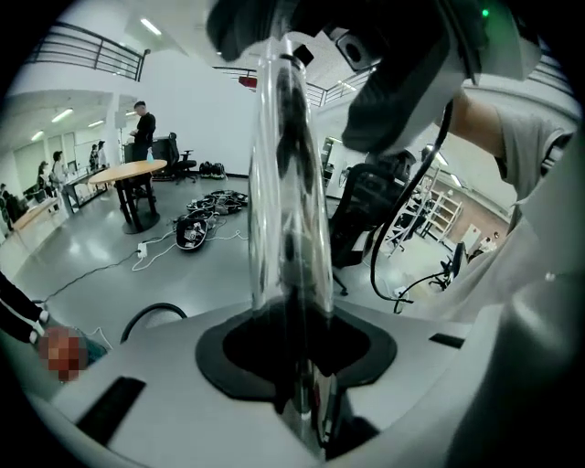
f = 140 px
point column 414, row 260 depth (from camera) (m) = 2.67
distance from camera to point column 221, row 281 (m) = 1.09
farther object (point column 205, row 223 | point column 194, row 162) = point column 194, row 162
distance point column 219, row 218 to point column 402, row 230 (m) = 3.08
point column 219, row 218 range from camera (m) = 1.88
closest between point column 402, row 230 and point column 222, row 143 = point column 402, row 230
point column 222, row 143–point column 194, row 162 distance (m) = 0.90
